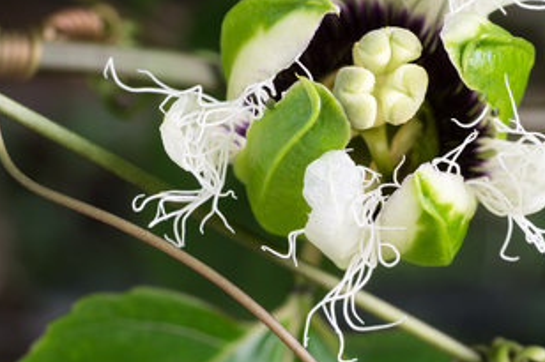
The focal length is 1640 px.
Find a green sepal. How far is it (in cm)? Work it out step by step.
Location: (289, 154)
Edge pixels: (260, 225), (317, 83)
Size in the image = sqrt((317 - 260)**2 + (225 - 83)**2) = 153 px
Actual size ~ 1.5 cm
Distance from the camera = focal length * actual size / size in the image = 1640 * 1.5 / 153 = 16.1 cm
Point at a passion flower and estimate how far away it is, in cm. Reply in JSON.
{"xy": [372, 83], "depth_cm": 17.4}
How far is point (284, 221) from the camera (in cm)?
17.0
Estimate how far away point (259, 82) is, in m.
0.17
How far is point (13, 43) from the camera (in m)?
0.20
